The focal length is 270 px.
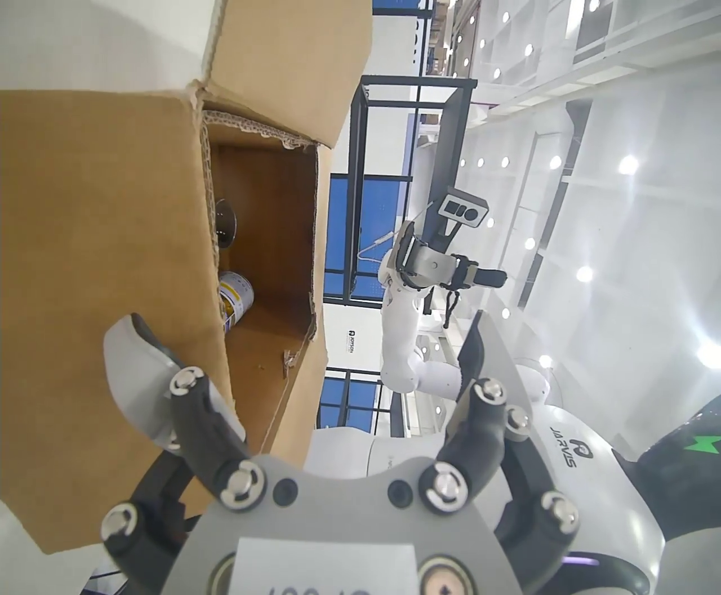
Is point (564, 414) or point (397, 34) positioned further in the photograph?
point (397, 34)

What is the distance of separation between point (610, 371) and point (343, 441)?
14.580 ft

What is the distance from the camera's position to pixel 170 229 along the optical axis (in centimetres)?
9.7

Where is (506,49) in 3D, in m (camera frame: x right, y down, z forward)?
(2.954, -4.617, 4.546)

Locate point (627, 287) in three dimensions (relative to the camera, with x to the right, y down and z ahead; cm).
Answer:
(350.6, -18.5, 311.7)

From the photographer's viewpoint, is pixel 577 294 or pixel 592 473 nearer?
pixel 592 473

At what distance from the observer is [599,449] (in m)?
0.389

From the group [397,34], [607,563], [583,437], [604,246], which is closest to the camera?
[607,563]

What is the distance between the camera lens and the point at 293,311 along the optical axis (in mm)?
375

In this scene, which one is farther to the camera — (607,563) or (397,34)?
(397,34)

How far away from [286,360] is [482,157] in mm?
7084

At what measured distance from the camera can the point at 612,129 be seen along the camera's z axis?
3.257 m

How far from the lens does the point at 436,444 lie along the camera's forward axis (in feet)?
1.680

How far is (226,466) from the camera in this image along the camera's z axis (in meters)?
0.062

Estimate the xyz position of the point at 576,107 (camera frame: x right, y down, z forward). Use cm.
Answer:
(352.7, -295.8, 377.1)

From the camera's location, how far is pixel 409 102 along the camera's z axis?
105.5cm

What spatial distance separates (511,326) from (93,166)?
5.861 metres

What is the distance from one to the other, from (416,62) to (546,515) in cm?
329.2

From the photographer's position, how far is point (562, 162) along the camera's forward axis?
4.004 m

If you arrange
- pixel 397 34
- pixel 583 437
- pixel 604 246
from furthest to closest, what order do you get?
1. pixel 604 246
2. pixel 397 34
3. pixel 583 437

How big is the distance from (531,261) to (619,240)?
4.629ft

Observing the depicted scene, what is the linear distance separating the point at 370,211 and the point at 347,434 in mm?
2832

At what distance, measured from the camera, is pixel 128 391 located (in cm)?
7.3
